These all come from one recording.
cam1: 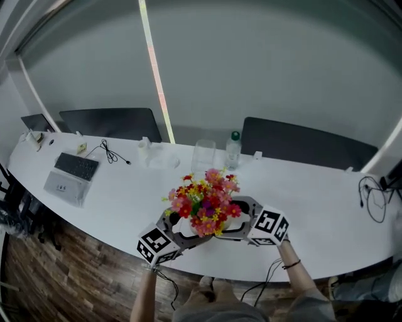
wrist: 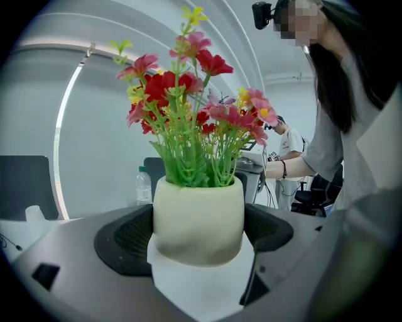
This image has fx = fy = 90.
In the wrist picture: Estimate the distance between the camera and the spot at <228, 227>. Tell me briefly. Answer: Approximately 6.1 cm.
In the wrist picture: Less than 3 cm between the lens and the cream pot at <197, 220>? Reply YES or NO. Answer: NO
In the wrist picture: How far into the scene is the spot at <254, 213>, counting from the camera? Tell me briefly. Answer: Approximately 6.4 cm.
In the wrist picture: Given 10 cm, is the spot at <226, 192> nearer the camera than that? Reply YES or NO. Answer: YES
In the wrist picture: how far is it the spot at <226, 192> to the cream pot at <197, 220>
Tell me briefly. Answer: Best guess: 2.8 cm.
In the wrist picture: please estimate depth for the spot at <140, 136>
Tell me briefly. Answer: 59.9 cm from the camera.
